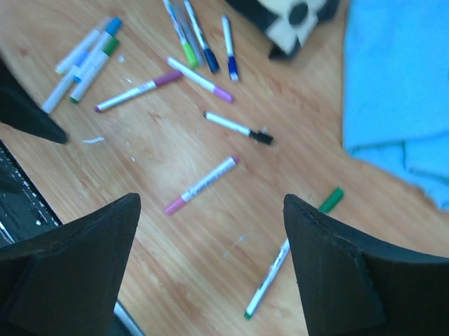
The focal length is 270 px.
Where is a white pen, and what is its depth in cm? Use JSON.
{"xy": [259, 136], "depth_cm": 37.2}
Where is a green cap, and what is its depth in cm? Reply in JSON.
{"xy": [108, 49], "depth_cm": 42.7}
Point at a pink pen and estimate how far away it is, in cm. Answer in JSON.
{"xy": [233, 160], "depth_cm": 37.2}
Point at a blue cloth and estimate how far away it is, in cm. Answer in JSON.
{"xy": [396, 42], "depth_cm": 36.2}
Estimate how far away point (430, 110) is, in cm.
33.7
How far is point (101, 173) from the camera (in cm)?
39.8
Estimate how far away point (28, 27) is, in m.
0.460
